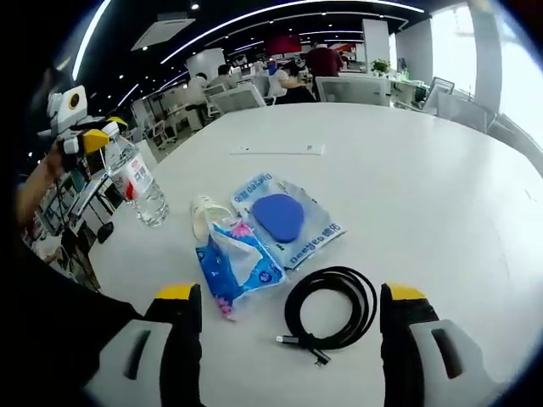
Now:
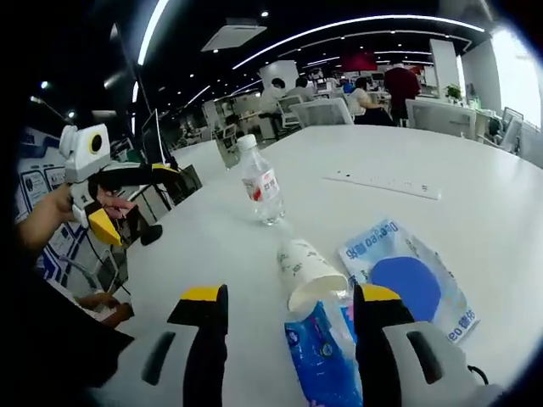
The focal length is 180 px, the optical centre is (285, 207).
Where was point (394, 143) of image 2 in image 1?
[296, 117]
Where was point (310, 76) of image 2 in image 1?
[235, 63]
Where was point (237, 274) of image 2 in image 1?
[169, 234]
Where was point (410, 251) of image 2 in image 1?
[280, 190]
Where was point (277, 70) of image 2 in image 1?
[204, 60]
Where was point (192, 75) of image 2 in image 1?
[121, 76]
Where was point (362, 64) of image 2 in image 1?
[286, 46]
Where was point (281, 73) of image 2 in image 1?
[208, 62]
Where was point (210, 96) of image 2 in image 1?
[139, 94]
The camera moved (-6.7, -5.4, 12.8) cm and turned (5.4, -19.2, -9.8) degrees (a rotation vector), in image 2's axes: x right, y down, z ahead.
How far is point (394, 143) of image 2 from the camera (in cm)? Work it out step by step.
Same point in image 1: (296, 117)
Lens distortion: too large to triangulate
Estimated depth ≈ 58.4 cm
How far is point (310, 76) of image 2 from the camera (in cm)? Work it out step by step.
Same point in image 1: (235, 63)
Lens distortion: too large to triangulate
Estimated depth ≈ 303.0 cm
